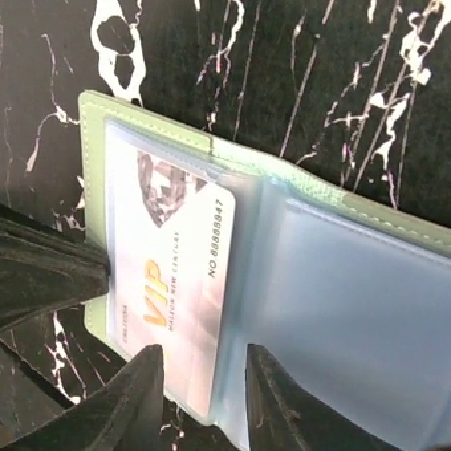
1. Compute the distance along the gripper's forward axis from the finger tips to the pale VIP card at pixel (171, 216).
approx. 4.3 cm
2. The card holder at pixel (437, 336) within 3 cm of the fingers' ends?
no
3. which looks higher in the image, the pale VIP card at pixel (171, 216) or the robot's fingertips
the pale VIP card at pixel (171, 216)
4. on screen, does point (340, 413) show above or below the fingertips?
below
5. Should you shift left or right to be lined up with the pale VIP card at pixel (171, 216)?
left
